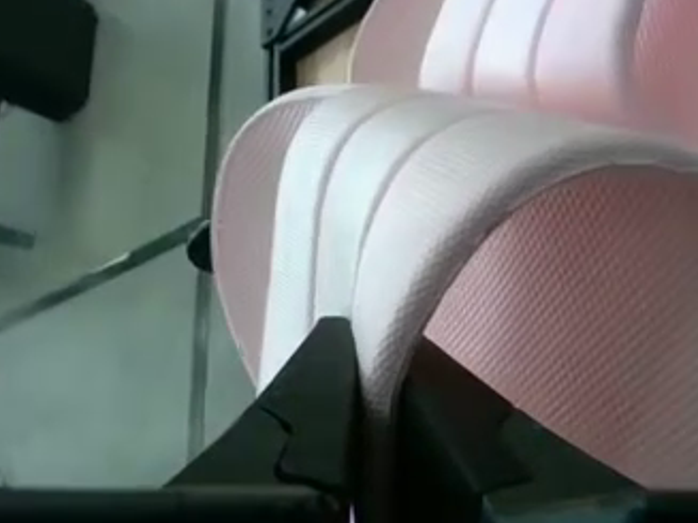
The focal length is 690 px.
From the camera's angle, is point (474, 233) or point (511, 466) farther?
point (474, 233)

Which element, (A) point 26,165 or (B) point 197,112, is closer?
(B) point 197,112

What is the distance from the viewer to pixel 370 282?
3.84 inches

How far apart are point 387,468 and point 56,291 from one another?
10.256ft

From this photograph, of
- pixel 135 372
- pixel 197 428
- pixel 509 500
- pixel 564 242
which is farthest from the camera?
pixel 135 372

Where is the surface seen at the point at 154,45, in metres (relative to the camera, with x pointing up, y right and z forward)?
(0.931, -0.841, 2.909)

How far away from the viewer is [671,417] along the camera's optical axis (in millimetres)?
141

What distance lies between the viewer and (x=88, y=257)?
9.245 ft

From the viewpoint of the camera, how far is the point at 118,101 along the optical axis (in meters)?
3.021

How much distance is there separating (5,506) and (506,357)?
0.414ft

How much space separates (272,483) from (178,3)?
10.124ft

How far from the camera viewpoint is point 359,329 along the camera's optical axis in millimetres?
93

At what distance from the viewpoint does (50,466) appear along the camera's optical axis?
2558 millimetres

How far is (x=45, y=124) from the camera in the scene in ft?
11.670

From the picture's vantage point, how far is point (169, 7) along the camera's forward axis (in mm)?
2901

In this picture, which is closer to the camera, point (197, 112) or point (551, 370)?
point (551, 370)

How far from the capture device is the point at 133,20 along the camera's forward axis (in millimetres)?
3141

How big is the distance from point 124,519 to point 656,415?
0.131 metres

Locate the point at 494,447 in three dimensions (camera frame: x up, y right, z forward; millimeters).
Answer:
(-18, 14, 67)

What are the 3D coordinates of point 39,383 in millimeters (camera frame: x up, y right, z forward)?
(-504, -1286, 2817)

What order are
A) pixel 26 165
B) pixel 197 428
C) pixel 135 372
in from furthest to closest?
pixel 26 165, pixel 135 372, pixel 197 428

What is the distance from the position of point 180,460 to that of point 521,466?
2.118 meters

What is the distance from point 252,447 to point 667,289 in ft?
0.331
